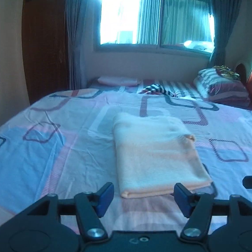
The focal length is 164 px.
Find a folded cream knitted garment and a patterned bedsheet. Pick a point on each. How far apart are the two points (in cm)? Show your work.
Folded cream knitted garment: pixel (155, 155), depth ≈ 36.0 cm
Patterned bedsheet: pixel (38, 152), depth ≈ 36.4 cm
Gap across the image ≈ 30.0 cm
Depth gap = 36.4 − 36.0 = 0.4 cm
Straight-line distance = √(gap across the image² + depth gap²) = √(30.0² + 0.4²) = 30.0 cm
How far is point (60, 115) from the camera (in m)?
0.532
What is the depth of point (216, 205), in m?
0.089
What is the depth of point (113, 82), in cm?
184.1
